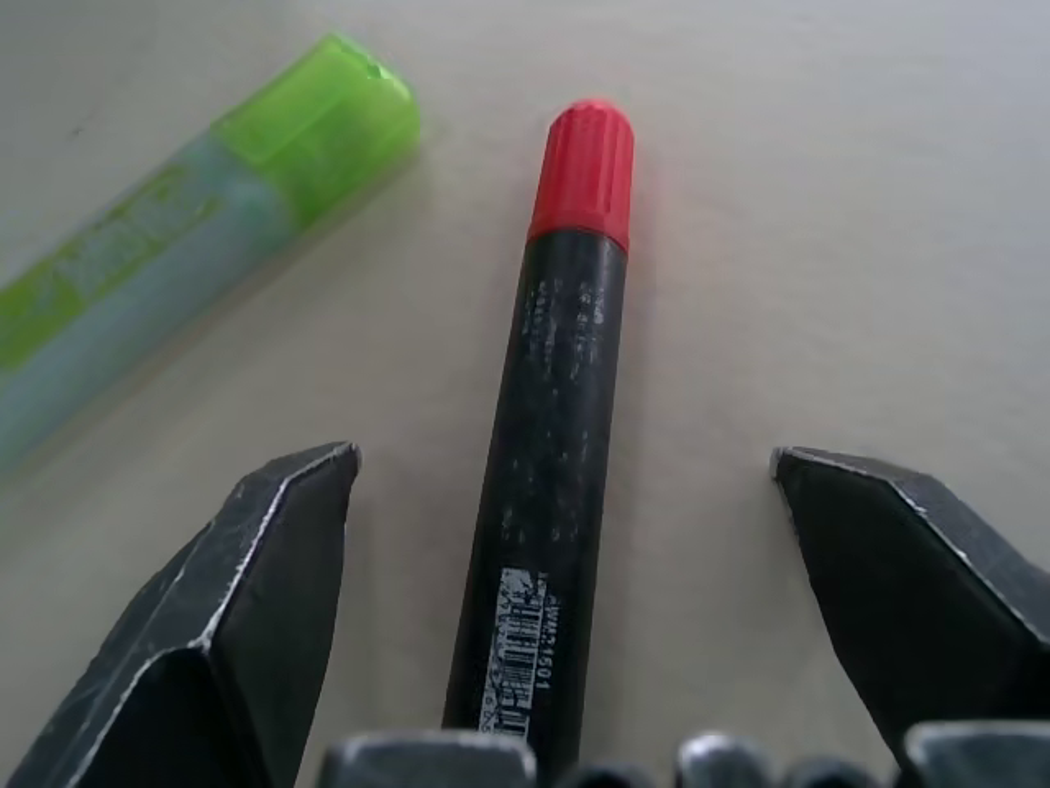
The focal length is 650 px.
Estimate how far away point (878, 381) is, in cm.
11.1
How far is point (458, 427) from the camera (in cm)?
11.4
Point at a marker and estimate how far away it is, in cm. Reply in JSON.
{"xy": [519, 664], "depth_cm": 8.0}
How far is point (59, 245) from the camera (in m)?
0.121
